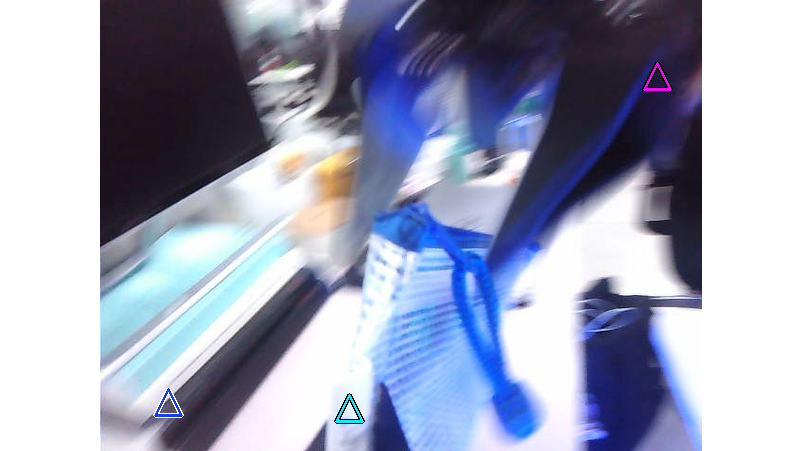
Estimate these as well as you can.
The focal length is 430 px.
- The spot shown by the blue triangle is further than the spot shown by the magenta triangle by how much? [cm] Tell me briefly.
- Around 27.2 centimetres deeper.
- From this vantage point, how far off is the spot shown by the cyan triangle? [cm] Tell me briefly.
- 8.5 centimetres, roughly.
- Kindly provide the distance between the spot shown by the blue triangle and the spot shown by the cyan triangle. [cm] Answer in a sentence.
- It comes to 39.3 centimetres.
